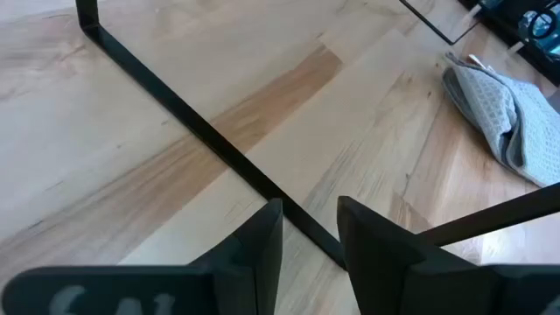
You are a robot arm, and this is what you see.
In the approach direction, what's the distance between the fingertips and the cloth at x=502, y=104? 7.4 in more.
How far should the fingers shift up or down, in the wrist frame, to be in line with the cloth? Target offset 0.5 in up.
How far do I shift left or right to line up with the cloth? Roughly 8.3 in to the right for the cloth.
